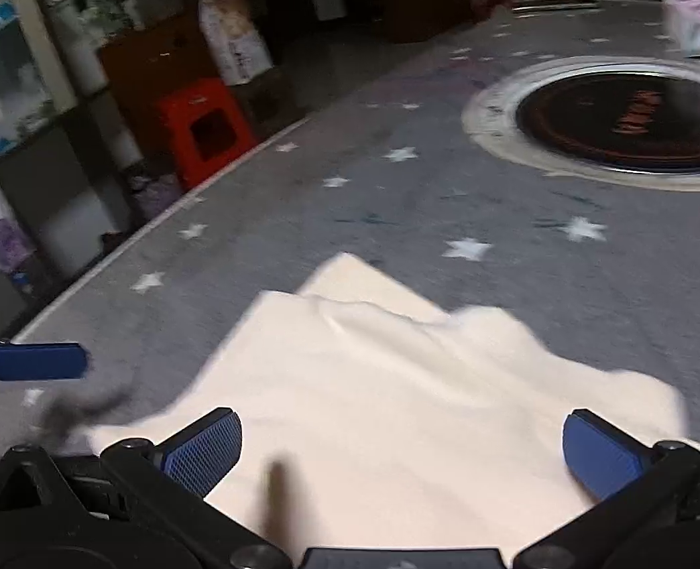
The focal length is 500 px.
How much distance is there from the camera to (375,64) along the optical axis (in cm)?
317.8

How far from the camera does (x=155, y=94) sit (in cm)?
191.6

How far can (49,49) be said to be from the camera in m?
1.284

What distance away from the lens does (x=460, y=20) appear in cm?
356.9

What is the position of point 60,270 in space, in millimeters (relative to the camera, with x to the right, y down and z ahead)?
(-1055, -54, 1589)

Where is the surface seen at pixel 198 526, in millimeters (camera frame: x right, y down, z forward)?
(-23, 35, 64)

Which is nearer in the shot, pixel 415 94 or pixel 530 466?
pixel 530 466

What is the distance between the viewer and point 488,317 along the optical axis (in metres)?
0.210

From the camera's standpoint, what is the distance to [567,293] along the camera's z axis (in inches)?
8.86

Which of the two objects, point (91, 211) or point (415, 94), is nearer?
point (415, 94)

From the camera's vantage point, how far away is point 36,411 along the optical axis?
0.277 metres

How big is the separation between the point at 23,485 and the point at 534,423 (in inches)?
6.13

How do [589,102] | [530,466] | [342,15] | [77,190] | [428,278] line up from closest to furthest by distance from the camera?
[530,466], [428,278], [589,102], [77,190], [342,15]

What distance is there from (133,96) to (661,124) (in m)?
2.017

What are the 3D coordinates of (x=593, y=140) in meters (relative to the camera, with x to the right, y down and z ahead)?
(0.185, -0.113, 0.341)

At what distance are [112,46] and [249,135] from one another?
725 millimetres

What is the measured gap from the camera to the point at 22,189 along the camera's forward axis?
1470mm

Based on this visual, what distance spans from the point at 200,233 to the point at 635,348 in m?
0.323

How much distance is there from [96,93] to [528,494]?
1942 mm

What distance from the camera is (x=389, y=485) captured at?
16.1cm

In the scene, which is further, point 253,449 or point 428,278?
point 428,278

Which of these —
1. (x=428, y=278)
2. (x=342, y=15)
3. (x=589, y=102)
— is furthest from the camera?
(x=342, y=15)

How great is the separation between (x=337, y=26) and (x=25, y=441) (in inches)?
194.70
